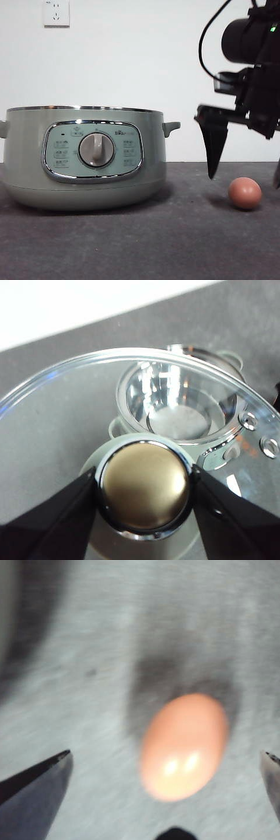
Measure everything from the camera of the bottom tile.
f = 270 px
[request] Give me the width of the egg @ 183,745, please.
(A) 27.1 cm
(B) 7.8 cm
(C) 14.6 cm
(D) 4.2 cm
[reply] (D) 4.2 cm
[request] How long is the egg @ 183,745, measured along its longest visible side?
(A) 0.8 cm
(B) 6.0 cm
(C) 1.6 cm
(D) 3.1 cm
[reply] (B) 6.0 cm
